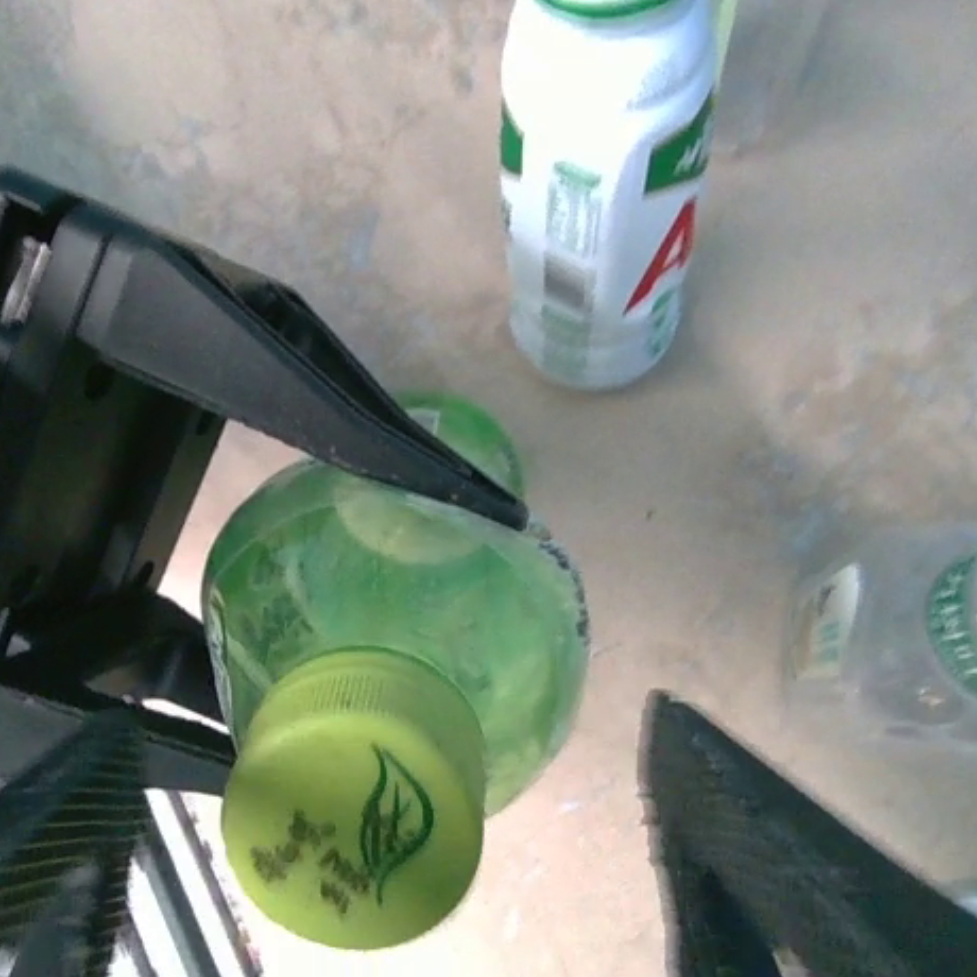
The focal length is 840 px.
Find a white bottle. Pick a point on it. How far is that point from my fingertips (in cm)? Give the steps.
Where the fingertips would meet: at (393, 750), depth: about 9.6 cm
White bottle: at (608, 52), depth: about 18.3 cm
Forward = object depth - fingertip depth = 18.3 - 9.6 = 8.7 cm
Right of the fingertips: about 4.9 cm
Down from the fingertips: about -12.5 cm
Straight-line distance = sqrt(forward^2 + right^2 + down^2) = sqrt(8.7^2 + 4.9^2 + (-12.5)^2) = 16.0 cm
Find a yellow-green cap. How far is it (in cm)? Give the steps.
Location: (353, 799)
Edges: (226, 799), (483, 799)
Span in the image = 483 - 226 = 257 px
True span: about 2.8 cm
Depth = focal length * true span / span in the image = 840 * 2.8 / 257 = 9.2 cm
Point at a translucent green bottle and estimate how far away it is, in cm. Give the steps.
Location: (334, 604)
Edges: (300, 933), (433, 503)
Span in the image = sqrt((433 - 300)^2 + (933 - 503)^2) = 450 px
True span: about 6.3 cm
Depth = focal length * true span / span in the image = 840 * 6.3 / 450 = 11.8 cm
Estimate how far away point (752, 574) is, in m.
0.308
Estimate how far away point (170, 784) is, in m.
0.147
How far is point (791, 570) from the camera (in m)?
0.306
